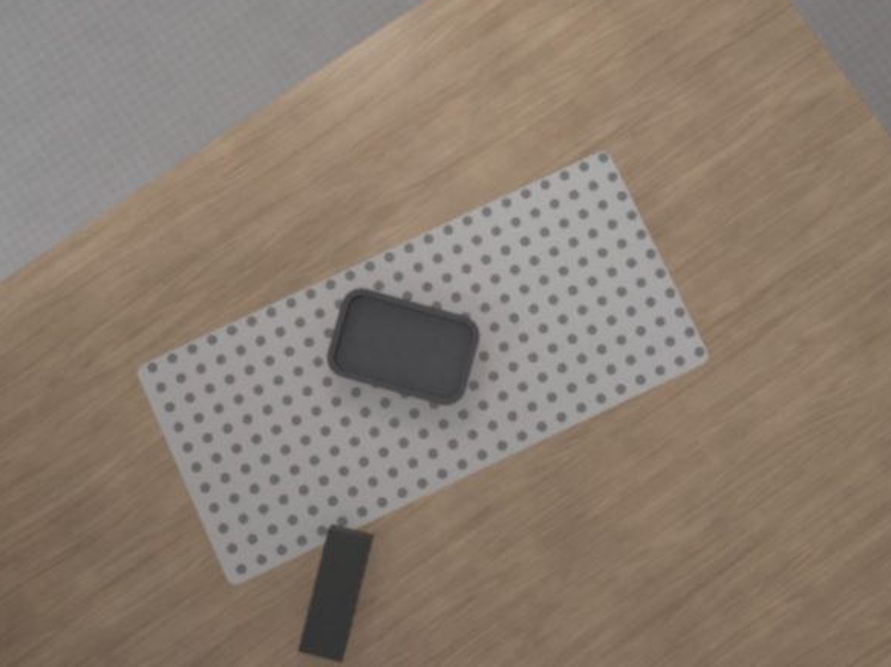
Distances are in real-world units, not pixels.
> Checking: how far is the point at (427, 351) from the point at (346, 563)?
8.3 inches
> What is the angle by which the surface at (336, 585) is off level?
0°
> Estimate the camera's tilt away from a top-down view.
3°
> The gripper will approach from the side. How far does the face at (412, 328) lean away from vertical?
90°
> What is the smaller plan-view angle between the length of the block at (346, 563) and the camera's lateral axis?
76°
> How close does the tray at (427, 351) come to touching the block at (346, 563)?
5.4 inches
